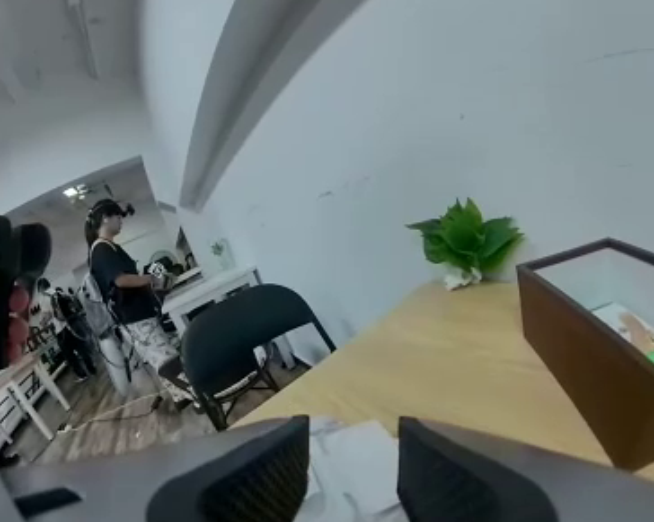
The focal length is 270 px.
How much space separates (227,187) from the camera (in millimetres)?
1568

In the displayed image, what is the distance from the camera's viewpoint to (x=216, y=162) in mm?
1562

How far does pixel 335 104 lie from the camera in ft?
2.053

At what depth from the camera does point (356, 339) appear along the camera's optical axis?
45.1cm

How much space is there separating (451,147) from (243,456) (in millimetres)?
514

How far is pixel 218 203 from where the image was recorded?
74.44 inches

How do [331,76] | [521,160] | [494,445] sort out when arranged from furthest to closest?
[331,76], [521,160], [494,445]

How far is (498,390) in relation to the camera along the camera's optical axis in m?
0.229

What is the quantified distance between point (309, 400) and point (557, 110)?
527 mm

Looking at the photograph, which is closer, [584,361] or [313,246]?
[584,361]

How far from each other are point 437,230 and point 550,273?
0.773 ft

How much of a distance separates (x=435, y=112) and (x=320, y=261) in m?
0.660

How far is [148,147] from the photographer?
2.578 meters

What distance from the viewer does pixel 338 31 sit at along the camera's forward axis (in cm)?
51.7

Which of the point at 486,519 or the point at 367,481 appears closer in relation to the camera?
the point at 486,519

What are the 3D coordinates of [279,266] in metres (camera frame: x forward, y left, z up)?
(1.363, 0.240, -0.026)

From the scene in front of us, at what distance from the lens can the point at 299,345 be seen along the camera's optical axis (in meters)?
1.714

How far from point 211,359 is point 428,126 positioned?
841 millimetres

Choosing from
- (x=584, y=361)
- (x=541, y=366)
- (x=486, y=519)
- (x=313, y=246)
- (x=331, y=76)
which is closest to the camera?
(x=486, y=519)

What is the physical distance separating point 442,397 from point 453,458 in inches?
8.97

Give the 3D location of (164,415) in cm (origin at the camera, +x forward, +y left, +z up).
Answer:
(180.6, 131.5, -119.2)

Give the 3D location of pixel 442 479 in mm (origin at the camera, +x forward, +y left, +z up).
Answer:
(65, -35, -69)
